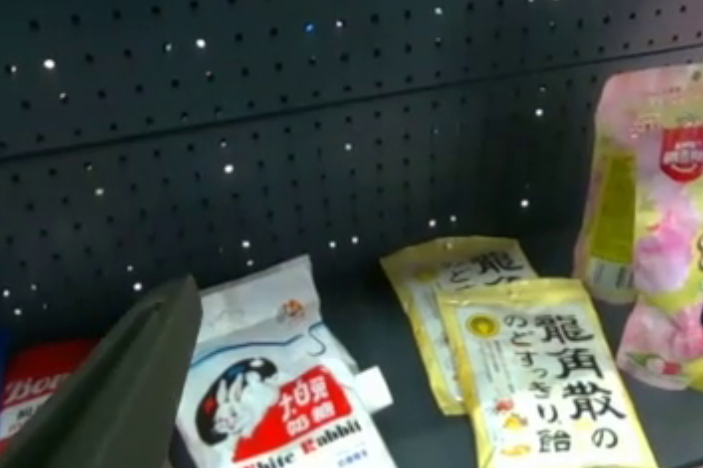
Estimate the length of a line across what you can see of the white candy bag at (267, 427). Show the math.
True size ~ 12.1 cm
Endpoints: (196, 462), (356, 385)
Size in the image = sqrt((356 - 196)**2 + (462 - 385)**2) = 178 px
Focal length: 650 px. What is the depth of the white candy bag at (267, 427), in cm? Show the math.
Depth = focal length * true size / size in the image = 650 * 12.1 / 178 = 44.2 cm
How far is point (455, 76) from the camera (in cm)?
53.6
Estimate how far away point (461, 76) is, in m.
0.54
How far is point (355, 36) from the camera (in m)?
0.49
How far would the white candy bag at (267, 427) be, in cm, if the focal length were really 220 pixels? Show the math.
Depth = focal length * true size / size in the image = 220 * 12.1 / 178 = 15.0 cm
